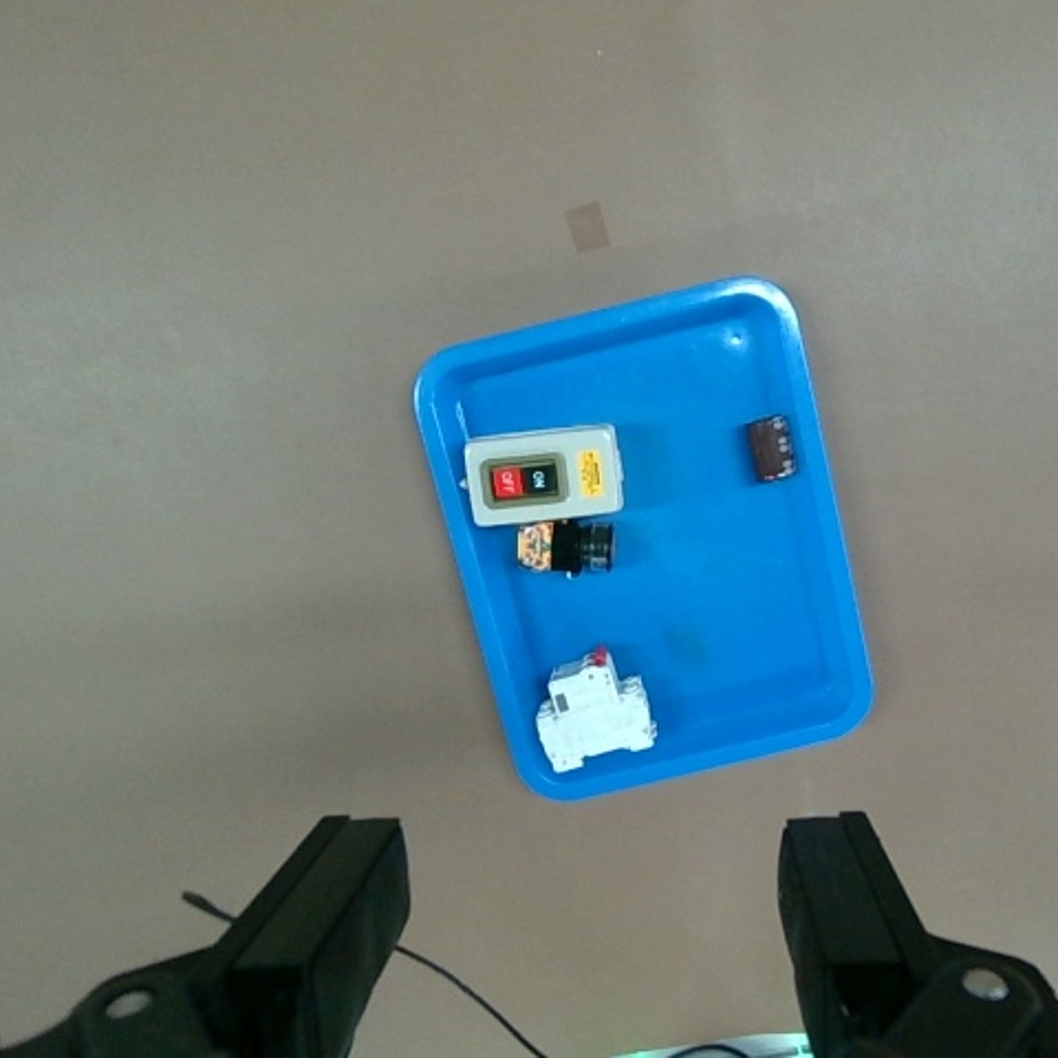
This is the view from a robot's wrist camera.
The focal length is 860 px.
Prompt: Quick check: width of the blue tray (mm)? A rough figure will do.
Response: I'd put it at 263 millimetres.

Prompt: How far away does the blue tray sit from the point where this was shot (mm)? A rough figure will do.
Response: Maybe 632 millimetres.

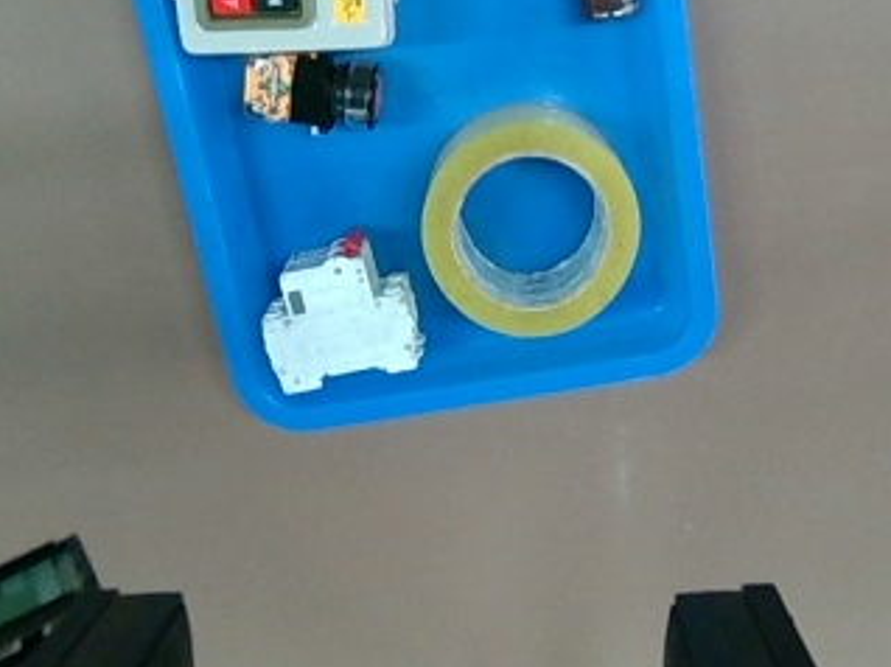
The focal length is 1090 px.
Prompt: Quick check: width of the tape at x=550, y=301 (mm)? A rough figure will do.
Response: I'd put it at 108 millimetres.

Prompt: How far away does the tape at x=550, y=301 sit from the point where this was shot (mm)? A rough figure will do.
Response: Maybe 568 millimetres.

